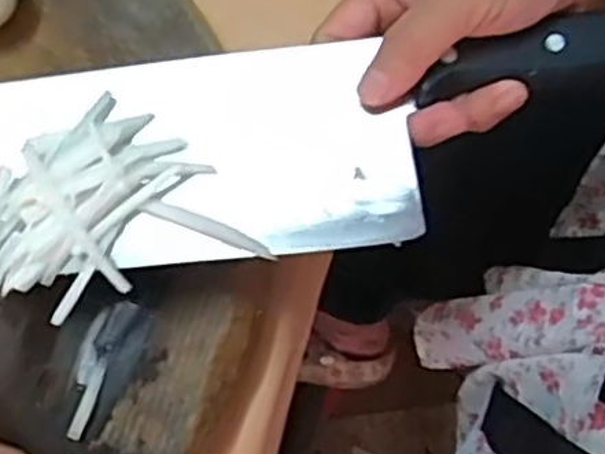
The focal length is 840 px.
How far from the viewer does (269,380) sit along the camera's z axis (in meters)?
0.387

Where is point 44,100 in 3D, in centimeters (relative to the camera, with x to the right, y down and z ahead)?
(-10.0, -4.9, 33.2)

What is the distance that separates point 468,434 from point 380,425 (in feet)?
1.873

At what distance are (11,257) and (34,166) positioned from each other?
3.4 cm

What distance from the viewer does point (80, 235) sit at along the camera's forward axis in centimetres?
31.4

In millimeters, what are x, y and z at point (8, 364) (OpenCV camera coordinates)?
(-123, 57, 361)

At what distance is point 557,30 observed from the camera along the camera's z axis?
1.049ft

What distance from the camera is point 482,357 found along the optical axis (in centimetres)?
47.0

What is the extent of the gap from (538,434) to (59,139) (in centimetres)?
26.0

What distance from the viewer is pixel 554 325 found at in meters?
0.420

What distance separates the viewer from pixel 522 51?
319 mm

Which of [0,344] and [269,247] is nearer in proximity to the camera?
[269,247]

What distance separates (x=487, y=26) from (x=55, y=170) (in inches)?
6.68

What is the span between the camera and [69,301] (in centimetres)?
31.6

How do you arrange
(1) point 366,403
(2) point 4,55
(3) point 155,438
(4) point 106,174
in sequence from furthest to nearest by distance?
1. (1) point 366,403
2. (2) point 4,55
3. (3) point 155,438
4. (4) point 106,174

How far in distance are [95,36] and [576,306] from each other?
26.5 centimetres

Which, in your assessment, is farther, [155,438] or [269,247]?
[155,438]

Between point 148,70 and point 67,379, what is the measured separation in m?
0.133

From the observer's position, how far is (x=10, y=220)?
12.54 inches

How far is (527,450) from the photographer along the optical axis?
0.414 metres

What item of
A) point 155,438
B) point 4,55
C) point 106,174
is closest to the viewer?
point 106,174

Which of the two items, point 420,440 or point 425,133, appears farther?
point 420,440

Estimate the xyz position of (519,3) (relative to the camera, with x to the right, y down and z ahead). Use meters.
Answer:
(0.080, -0.082, 0.304)
